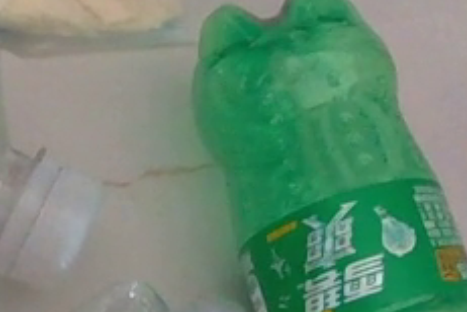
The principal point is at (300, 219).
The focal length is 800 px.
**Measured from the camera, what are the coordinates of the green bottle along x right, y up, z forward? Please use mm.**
(15, -14, 194)

